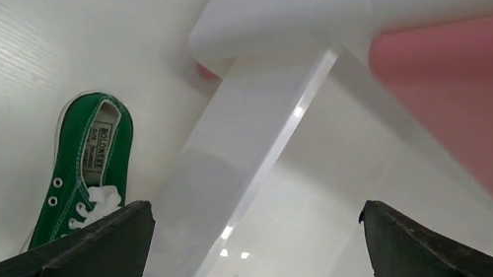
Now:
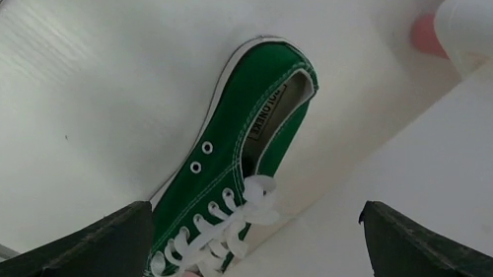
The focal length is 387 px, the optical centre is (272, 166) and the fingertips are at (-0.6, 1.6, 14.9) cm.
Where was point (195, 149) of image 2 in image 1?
[50, 188]
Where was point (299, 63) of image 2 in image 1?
[103, 97]
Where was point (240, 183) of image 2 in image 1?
[86, 194]
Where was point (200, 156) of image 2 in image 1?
[54, 191]
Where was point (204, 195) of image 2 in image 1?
[64, 217]
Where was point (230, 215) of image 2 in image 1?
[84, 221]
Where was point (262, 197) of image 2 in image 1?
[105, 198]
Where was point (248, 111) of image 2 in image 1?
[79, 142]
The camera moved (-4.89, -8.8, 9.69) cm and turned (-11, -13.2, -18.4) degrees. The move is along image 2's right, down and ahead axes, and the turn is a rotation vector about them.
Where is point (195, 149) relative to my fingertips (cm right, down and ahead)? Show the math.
Same point in image 1: (50, 188)
Lens distortion: small
Without the rotation = (50, 188) rotated by (11, 13.2, 18.4) degrees = (167, 63)
Parallax in y = 63 - 149 = -86 px
Pixels from centre = 63 - 166 = -103 px
Depth = (focal length × move down - pixels from centre × move ahead) / parallax = (387 × (-8.8) - (-103) × 9.69) / (-86) = (-3405.6 - (-998.07)) / (-86) = -2407.53 / (-86) = 28.0 cm
Right of the camera = (x - centre x) × depth / focal length = (195 - 272) × 28.0 / 387 = -5.6 cm
Down from the camera = (y - centre y) × depth / focal length = (149 - 166) × 28.0 / 387 = -1.2 cm
From the fingertips = (right, down, depth) - fingertips = (-5.6, -1.2, 28.0) - (-0.6, 1.6, 14.9) = (-5.0, -2.8, 13.1) cm
Would closing now pinch that exact spot? no
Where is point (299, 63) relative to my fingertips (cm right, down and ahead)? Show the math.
Same point in image 1: (103, 97)
Lens distortion: small
Without the rotation = (103, 97) rotated by (11, 13.2, 18.4) degrees = (234, -12)
Parallax in y = -12 - 63 = -75 px
Pixels from centre = -12 - 166 = -178 px
Depth = (focal length × move down - pixels from centre × move ahead) / parallax = (387 × (-8.8) - (-178) × 9.69) / (-75) = (-3405.6 - (-1724.82)) / (-75) = -1680.78 / (-75) = 22.4 cm
Right of the camera = (x - centre x) × depth / focal length = (299 - 272) × 22.4 / 387 = 1.6 cm
Down from the camera = (y - centre y) × depth / focal length = (63 - 166) × 22.4 / 387 = -6.0 cm
From the fingertips = (right, down, depth) - fingertips = (1.6, -6.0, 22.4) - (-0.6, 1.6, 14.9) = (2.2, -7.6, 7.5) cm
Would closing now pinch that exact spot? no
